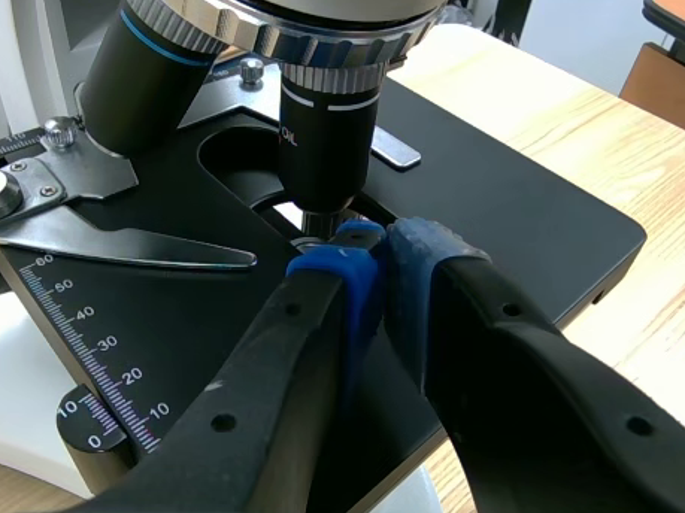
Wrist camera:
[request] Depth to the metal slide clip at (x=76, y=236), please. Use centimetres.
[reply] 13.7
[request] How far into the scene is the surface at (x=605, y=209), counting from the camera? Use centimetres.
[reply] 16.6
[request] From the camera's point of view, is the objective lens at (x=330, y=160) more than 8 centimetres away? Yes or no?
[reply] yes
